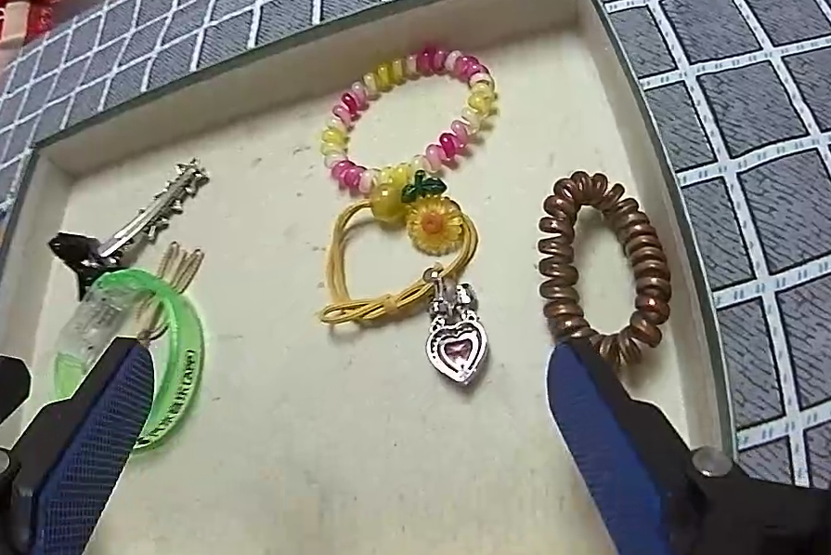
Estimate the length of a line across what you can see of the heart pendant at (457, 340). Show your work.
True span ~ 3.2 cm
Edges: (456, 282), (458, 385)
Span in pixels = sqrt((458 - 456)**2 + (385 - 282)**2) = 103 px
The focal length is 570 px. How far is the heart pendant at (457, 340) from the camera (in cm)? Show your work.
Distance from the camera = focal length * true span / span in pixels = 570 * 3.2 / 103 = 17.7 cm
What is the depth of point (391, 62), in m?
0.235
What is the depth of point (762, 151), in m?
0.155
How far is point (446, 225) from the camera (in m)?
0.186
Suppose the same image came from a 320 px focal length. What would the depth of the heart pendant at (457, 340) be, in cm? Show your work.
Distance from the camera = focal length * true span / span in pixels = 320 * 3.2 / 103 = 9.9 cm
